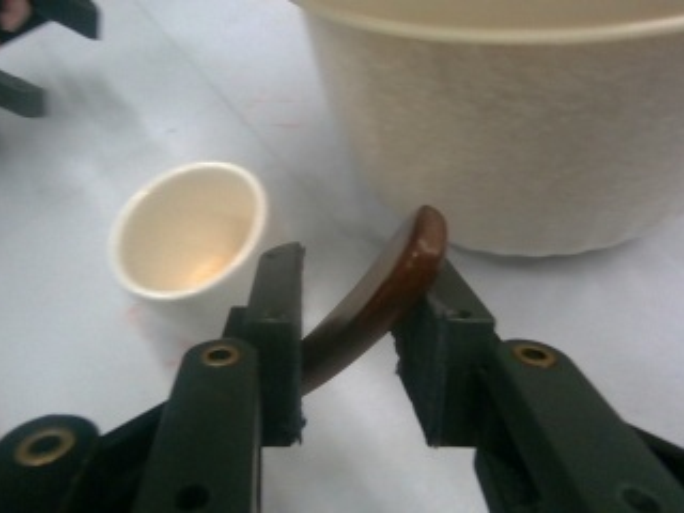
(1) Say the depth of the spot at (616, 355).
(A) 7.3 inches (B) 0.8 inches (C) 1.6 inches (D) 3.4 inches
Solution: A
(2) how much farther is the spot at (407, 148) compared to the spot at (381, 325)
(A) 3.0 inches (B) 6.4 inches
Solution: A
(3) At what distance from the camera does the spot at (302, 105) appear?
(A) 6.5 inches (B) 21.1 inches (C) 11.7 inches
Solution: C
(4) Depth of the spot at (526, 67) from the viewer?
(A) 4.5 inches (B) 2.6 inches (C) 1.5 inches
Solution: A
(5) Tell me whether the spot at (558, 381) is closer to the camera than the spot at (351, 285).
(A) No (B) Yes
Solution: B
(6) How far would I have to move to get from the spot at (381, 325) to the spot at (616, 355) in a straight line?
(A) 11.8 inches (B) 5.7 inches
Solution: B
